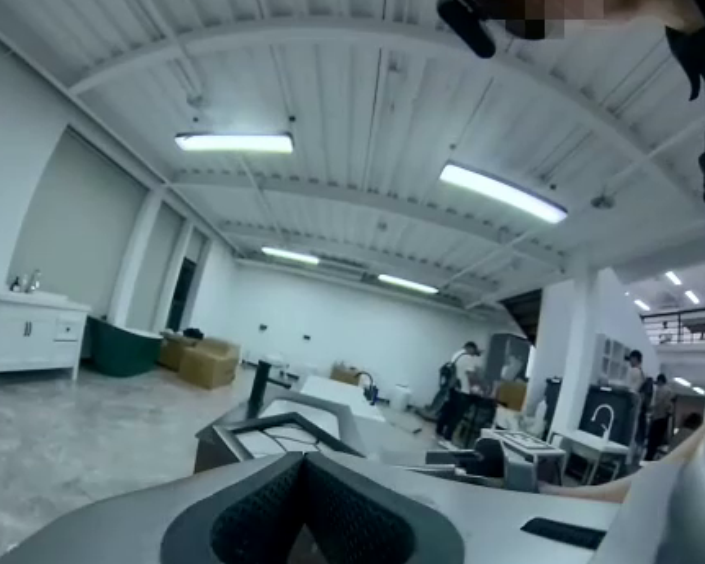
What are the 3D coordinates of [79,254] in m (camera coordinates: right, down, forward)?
(-3.074, -0.511, 1.850)

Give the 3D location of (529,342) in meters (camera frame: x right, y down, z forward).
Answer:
(3.270, 0.957, 4.146)

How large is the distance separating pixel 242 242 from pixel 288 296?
1.519 meters

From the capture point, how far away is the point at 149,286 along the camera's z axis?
3213 millimetres

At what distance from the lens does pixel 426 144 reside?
7.100 feet

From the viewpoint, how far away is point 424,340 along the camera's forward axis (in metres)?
5.167

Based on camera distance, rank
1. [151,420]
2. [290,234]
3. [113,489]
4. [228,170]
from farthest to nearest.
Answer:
1. [290,234]
2. [228,170]
3. [151,420]
4. [113,489]

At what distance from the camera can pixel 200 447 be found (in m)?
0.447

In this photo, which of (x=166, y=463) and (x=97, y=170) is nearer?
(x=166, y=463)

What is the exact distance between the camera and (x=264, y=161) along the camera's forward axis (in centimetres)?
271.2

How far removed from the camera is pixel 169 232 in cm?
353.2

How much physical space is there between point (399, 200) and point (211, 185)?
7.967ft

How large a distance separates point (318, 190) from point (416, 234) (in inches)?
64.42

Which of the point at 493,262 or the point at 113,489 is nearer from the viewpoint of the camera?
the point at 113,489

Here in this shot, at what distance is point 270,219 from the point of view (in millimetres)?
4088

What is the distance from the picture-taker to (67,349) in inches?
52.73

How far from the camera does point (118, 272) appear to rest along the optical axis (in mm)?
2521

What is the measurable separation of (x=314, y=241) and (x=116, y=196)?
326.2 centimetres

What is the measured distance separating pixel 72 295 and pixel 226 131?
2.569 metres

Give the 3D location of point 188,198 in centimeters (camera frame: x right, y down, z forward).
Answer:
(-252.8, -145.9, 343.5)

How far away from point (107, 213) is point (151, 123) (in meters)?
1.262

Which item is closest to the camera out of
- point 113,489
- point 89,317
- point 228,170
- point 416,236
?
point 113,489
